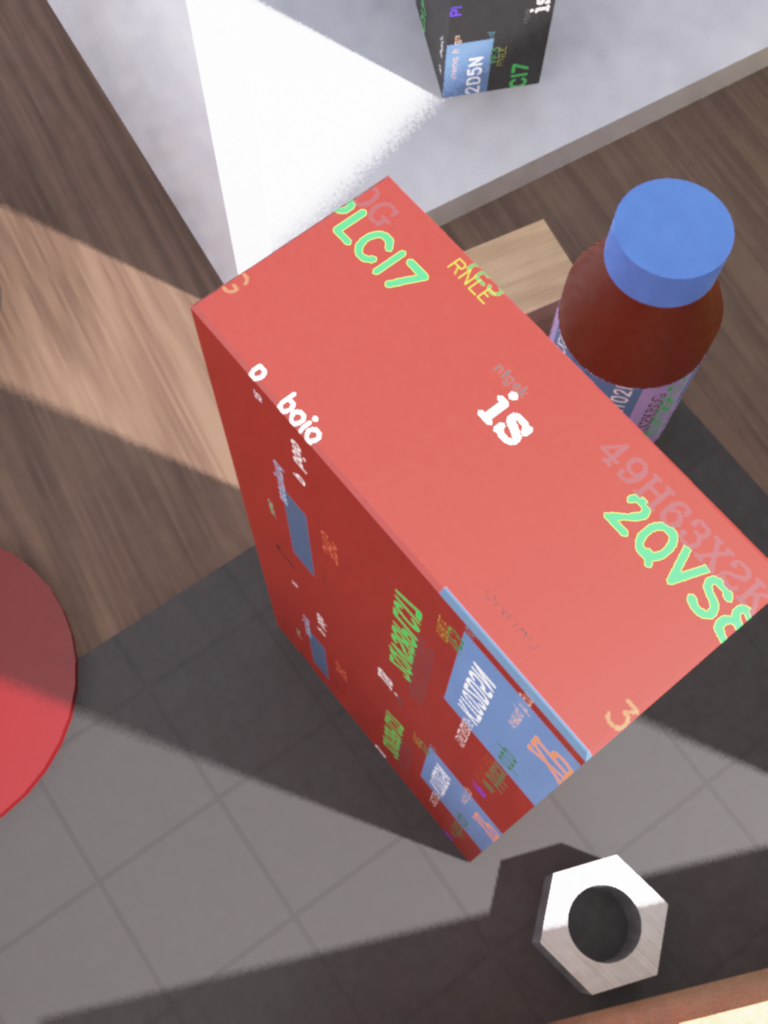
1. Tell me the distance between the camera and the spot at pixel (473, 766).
Roughly 0.224 meters.
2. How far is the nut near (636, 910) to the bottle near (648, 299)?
Roughly 0.166 meters.
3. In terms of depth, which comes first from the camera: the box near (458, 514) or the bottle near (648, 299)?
The box.
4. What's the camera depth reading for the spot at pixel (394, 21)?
Roughly 0.427 meters.
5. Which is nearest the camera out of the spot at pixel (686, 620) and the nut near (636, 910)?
The spot at pixel (686, 620).
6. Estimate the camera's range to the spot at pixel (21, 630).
Roughly 0.346 meters.
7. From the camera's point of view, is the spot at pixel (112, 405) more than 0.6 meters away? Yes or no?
No.
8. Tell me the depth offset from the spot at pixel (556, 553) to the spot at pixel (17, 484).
Roughly 0.206 meters.
